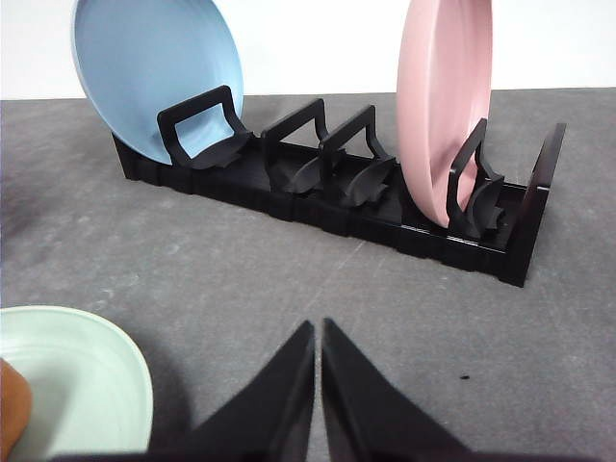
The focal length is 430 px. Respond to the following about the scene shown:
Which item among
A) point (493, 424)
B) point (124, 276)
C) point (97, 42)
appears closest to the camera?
point (493, 424)

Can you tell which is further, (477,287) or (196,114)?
(196,114)

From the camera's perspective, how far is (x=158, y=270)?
338 mm

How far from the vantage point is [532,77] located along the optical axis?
0.67 metres

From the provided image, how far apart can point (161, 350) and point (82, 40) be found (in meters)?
0.28

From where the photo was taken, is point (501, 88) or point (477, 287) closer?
point (477, 287)

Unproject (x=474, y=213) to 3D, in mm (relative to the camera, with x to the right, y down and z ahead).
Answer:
(126, -13, 346)

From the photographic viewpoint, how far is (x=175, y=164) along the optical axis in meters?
0.43

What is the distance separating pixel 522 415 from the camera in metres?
0.23

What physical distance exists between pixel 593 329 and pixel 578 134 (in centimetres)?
34.2

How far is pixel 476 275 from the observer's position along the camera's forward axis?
0.32m

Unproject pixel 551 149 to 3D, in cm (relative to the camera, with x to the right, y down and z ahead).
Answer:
(17.1, -5.8, 31.8)

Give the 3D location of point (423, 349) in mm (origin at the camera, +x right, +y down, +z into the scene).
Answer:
(65, 73, 265)

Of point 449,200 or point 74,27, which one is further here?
point 74,27

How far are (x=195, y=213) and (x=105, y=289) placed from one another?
112 mm

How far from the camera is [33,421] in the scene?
23.0 cm

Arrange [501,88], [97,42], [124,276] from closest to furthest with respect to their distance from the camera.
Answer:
[124,276]
[97,42]
[501,88]

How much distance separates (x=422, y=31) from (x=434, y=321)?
0.18 metres

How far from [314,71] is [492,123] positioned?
0.28 m

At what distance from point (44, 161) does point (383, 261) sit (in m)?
0.43

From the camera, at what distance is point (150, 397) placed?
0.22m

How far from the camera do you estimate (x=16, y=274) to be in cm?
34.1

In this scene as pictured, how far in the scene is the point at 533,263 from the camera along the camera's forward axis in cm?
33.0
